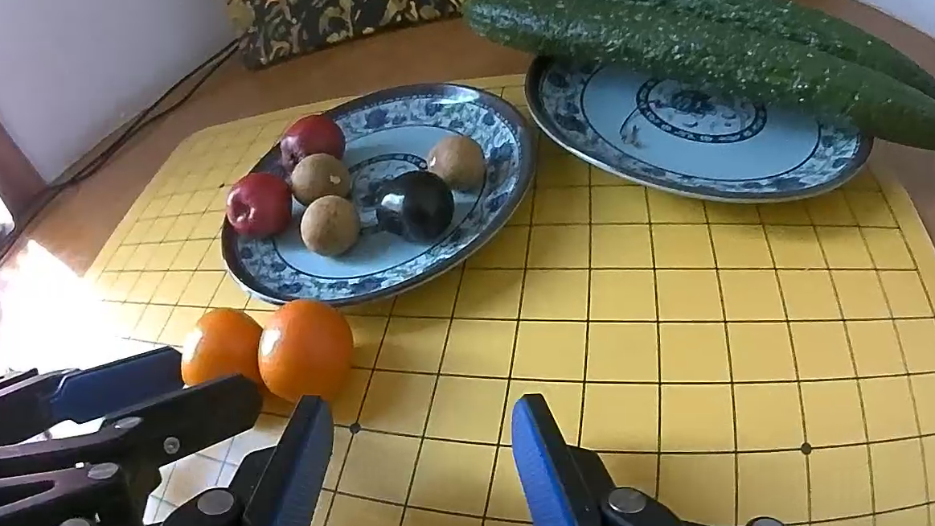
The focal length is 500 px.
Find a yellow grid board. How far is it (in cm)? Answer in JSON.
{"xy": [747, 362], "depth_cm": 12.9}
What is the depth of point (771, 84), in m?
0.153
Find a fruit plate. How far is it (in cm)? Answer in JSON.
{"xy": [394, 125], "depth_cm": 25.8}
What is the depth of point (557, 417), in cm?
13.9
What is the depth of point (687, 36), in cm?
17.1
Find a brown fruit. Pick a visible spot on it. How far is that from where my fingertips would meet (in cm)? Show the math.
Where the fingertips would meet: at (428, 415), depth ≈ 12.9 cm
Brown fruit: at (318, 176), depth ≈ 21.2 cm
Ahead = object depth - fingertip depth = 21.2 - 12.9 = 8.3 cm
Right of the fingertips ≈ -4.8 cm
Down from the fingertips ≈ -8.2 cm
Distance = √(ahead² + right² + down²) = √(8.3² + (-4.8)² + (-8.2)²) = 12.6 cm
